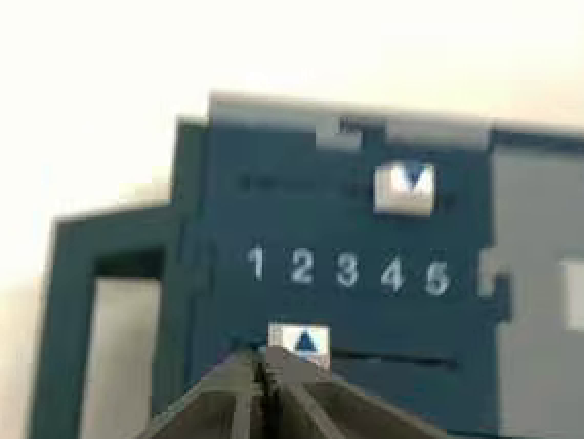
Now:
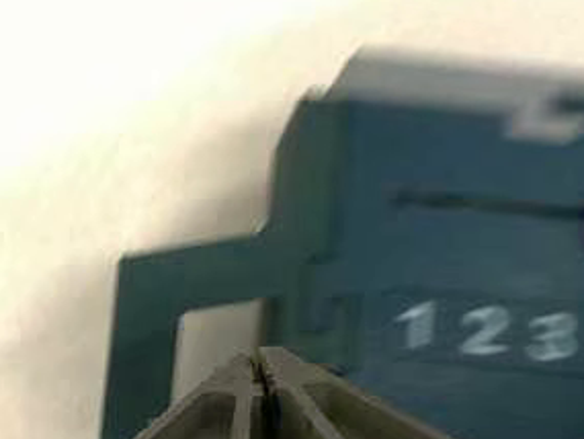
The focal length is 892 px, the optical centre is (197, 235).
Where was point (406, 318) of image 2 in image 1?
[253, 258]
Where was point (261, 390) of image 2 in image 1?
on the gripper
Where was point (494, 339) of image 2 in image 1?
[311, 271]
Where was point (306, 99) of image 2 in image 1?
[183, 122]
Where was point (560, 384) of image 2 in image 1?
[355, 301]
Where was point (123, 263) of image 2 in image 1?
[56, 223]
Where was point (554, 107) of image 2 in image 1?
[345, 128]
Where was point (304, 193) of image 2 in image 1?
[181, 179]
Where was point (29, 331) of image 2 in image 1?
out of view
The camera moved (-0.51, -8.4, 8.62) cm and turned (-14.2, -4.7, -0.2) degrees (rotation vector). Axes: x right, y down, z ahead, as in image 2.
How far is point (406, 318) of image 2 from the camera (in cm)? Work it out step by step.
Same point in image 1: (253, 258)
Lens distortion: small
Corrected for the turn = (253, 258) rotated by (14.2, 4.7, 0.2) degrees = (330, 33)
Parallax in y = 33 - 318 = -285 px
Pixels from centre = 33 - 235 = -202 px
Depth = (focal length * move down - pixels from centre * move ahead) / parallax = (892 * (-8.4) - (-202) * 8.62) / (-285) = (-7492.8 - (-1741.24)) / (-285) = -5751.56 / (-285) = 20.2 cm
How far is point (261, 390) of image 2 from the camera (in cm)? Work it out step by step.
Same point in image 1: it moves with the camera, so can't triangulate
Estimated depth ≈ 12.4 cm
